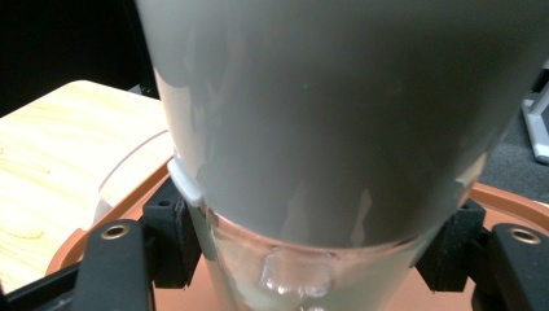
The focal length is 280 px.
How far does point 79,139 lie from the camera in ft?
1.26

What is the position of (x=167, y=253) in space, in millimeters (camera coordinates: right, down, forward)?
(-29, 26, 75)

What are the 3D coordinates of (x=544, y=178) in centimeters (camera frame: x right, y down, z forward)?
(111.2, 9.5, 115.1)

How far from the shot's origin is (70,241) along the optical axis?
0.524 ft

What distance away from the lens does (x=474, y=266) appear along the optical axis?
0.07m

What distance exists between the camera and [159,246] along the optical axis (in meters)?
0.07

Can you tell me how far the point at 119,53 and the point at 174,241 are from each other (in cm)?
137.0

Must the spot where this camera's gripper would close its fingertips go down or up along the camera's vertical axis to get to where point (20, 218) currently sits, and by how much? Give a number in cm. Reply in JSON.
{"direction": "down", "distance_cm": 5.9}

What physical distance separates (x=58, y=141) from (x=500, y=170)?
58.56 inches

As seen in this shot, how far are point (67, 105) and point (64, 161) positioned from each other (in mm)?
144

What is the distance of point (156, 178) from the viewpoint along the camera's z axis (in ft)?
0.65

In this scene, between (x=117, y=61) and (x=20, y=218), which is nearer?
(x=20, y=218)

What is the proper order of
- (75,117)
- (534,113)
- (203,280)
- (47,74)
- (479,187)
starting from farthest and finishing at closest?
1. (534,113)
2. (47,74)
3. (75,117)
4. (479,187)
5. (203,280)

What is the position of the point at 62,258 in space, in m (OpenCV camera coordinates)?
(-0.116, 0.057, 0.153)

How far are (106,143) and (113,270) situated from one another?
14.92 inches

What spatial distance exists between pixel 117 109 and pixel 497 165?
1433 mm

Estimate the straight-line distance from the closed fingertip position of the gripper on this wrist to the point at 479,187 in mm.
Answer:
143

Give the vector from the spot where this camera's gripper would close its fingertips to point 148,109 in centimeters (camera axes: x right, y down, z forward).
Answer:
(-20.3, -7.7, 32.1)

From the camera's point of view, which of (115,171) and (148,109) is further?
(148,109)

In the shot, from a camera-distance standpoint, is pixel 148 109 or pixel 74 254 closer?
pixel 74 254

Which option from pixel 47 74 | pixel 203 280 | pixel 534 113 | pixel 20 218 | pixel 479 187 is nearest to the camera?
pixel 203 280

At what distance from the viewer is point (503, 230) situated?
66 millimetres

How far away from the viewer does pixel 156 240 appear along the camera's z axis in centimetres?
7.3

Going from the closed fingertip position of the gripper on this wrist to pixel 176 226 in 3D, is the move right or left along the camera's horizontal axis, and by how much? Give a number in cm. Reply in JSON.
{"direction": "left", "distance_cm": 3.4}

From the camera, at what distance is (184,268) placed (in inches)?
3.05

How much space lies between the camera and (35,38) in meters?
0.93

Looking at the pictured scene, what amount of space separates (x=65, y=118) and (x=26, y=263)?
0.24 m
